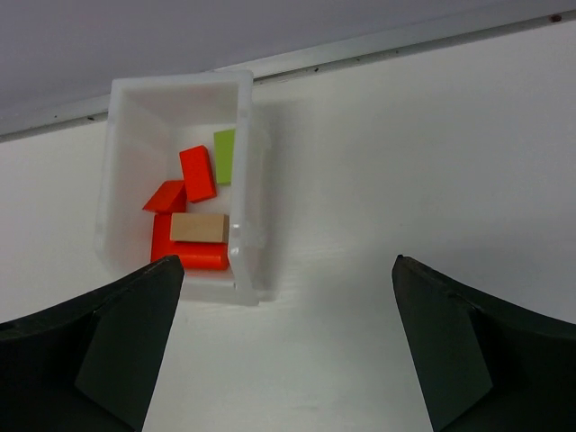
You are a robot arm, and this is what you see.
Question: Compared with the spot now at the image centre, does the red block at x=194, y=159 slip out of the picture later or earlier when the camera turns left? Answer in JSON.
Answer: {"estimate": "later"}

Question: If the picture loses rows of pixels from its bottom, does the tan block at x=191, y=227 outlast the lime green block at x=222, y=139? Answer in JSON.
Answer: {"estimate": "no"}

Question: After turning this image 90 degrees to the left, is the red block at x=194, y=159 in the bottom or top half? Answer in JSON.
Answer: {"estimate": "bottom"}

